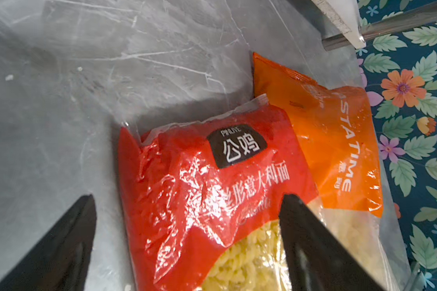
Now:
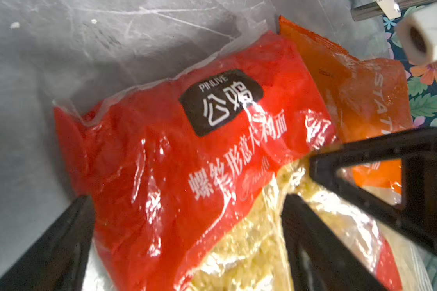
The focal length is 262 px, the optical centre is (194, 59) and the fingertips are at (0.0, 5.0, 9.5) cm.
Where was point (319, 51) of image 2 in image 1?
[289, 84]
